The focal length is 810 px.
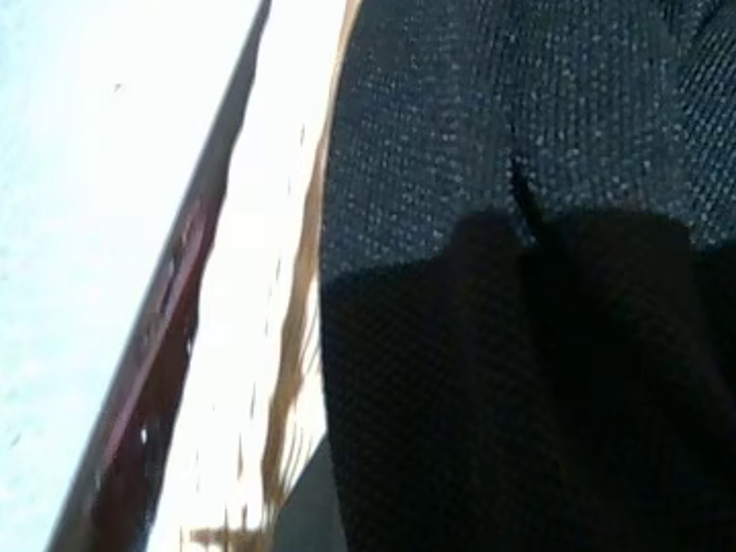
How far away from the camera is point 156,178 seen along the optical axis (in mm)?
649

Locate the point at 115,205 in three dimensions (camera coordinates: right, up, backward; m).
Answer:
(-0.198, 0.055, -0.643)

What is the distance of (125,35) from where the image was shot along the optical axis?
71.3cm

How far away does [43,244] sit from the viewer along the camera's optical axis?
24.97 inches

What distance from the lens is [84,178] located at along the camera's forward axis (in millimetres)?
657

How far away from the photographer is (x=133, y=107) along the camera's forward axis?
683 mm

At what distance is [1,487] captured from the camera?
0.55m

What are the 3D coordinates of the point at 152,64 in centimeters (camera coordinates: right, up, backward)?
(-18.5, 18.2, -69.8)

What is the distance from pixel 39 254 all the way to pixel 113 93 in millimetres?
156

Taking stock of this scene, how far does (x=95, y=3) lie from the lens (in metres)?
0.73

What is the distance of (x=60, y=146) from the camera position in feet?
2.21

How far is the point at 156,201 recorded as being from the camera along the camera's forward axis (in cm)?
64.1

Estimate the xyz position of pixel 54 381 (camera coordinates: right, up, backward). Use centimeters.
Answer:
(-22.0, -7.4, -57.9)
